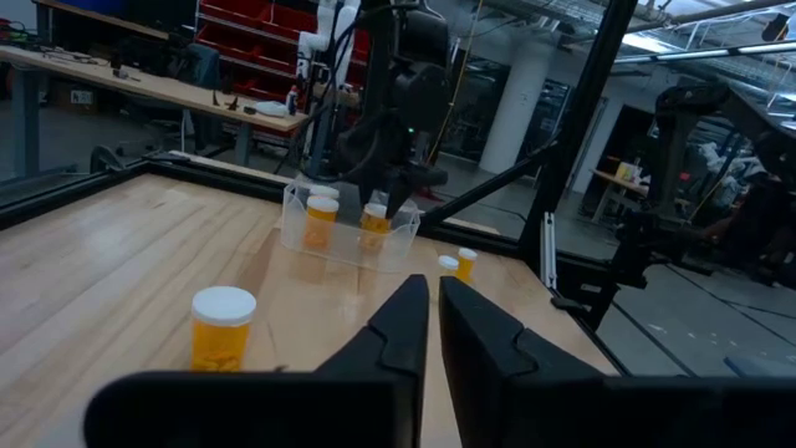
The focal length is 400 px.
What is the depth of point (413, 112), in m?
0.48
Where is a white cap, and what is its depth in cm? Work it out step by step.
Location: (225, 304)
Opposite edges: (192, 306), (255, 306)
Apparent size = 255 − 192 = 63 px
Actual size ≈ 4.3 cm
Distance = focal length × actual size ÷ apparent size = 400 × 4.3 ÷ 63 = 27.3 cm
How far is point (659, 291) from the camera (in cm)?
372.3
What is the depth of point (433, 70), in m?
0.47
